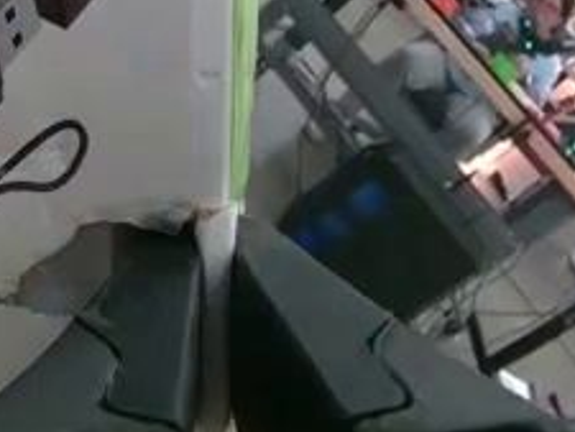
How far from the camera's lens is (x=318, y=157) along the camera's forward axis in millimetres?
3332

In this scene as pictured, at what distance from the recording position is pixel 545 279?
11.658 ft

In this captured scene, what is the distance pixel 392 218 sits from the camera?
8.792 ft

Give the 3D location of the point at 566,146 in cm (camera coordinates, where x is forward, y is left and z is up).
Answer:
(312.1, -95.7, 25.2)

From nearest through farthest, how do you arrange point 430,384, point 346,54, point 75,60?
1. point 430,384
2. point 75,60
3. point 346,54

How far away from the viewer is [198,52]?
0.318 feet

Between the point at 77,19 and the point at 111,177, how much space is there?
20 millimetres

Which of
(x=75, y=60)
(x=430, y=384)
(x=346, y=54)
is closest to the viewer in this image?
(x=430, y=384)

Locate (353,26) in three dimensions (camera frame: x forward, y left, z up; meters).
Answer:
(3.255, -0.248, 0.732)

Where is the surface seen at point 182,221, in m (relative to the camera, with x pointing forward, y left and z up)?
(0.100, 0.013, -0.001)

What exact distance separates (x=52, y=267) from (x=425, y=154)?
9.304ft

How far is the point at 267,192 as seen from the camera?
2985 mm

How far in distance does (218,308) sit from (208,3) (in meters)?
0.035

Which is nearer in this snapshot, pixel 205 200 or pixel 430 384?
pixel 430 384

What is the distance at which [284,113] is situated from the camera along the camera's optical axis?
3.392 m

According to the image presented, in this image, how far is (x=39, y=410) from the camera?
6.0cm

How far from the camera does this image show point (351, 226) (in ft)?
8.917

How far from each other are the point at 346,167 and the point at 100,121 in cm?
265.9

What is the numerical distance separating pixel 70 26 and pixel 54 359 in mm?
46

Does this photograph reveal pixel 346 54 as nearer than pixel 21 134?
No

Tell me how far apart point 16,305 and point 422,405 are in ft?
0.187

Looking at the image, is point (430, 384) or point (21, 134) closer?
point (430, 384)

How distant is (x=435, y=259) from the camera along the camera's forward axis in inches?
105.67
